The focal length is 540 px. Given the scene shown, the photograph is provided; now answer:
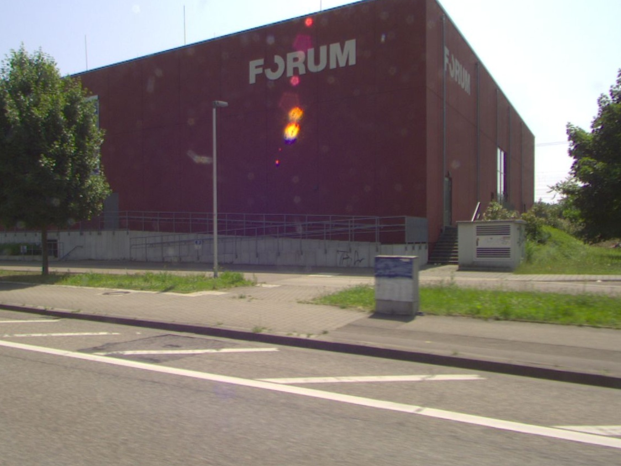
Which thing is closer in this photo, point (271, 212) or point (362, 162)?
point (362, 162)

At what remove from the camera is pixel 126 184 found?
33.8 metres

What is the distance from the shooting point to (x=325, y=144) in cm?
2739

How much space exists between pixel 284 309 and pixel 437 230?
16.9 m

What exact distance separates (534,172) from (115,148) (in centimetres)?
4724

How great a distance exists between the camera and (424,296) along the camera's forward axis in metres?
12.0

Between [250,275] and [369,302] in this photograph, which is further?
[250,275]

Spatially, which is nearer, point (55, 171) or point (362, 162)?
point (55, 171)

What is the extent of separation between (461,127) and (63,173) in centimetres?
2150

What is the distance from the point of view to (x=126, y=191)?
3377cm

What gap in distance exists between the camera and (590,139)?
87.0 ft

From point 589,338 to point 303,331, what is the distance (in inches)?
171

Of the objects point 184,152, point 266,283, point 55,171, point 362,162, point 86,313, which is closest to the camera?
point 86,313

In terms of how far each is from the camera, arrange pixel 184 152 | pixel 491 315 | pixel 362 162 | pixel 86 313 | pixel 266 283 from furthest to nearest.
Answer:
pixel 184 152 > pixel 362 162 > pixel 266 283 > pixel 86 313 > pixel 491 315

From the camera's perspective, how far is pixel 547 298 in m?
11.5

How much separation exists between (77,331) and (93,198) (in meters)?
11.6

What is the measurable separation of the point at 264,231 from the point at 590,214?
1499 cm

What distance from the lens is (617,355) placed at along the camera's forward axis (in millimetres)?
7578

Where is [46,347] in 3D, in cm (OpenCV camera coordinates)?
(-409, 171, 798)

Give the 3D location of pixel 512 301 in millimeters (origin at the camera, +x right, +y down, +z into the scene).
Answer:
(3752, 1242, 10623)

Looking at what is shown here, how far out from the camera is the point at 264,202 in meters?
29.0

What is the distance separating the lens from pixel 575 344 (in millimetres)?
8191

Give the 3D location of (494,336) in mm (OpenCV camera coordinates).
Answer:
(2843, 1556, 8785)
